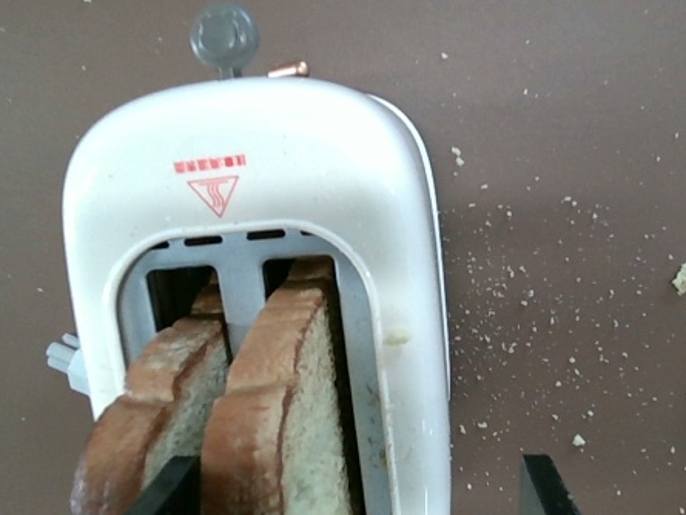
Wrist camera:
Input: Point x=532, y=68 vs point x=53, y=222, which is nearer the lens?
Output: point x=532, y=68
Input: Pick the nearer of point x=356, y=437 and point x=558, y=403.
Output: point x=356, y=437
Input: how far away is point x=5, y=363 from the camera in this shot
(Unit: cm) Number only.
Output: 41.0
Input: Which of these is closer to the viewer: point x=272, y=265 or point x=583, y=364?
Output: point x=272, y=265
